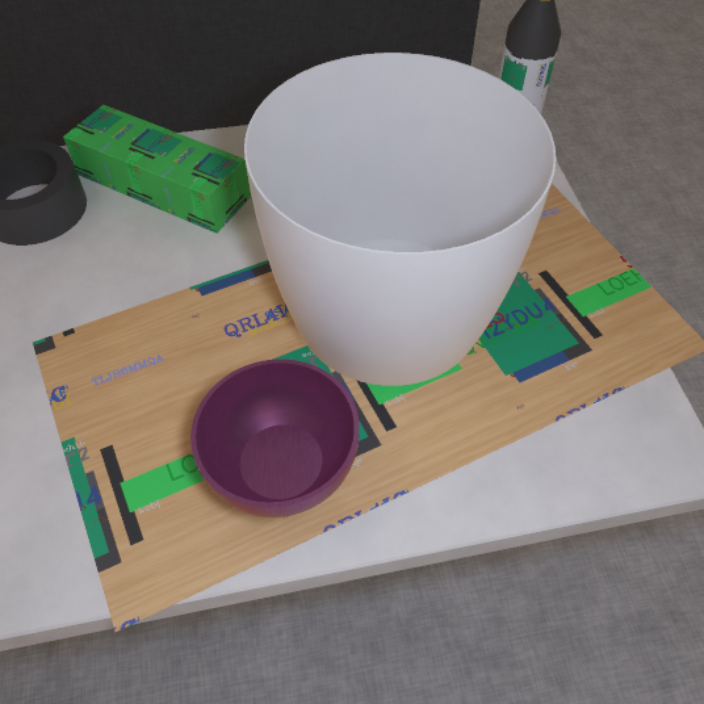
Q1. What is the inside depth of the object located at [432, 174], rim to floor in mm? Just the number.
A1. 193

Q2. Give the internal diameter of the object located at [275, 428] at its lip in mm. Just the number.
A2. 118

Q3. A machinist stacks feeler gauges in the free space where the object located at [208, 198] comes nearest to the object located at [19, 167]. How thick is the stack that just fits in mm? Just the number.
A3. 9

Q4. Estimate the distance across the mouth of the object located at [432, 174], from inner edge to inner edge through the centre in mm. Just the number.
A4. 224

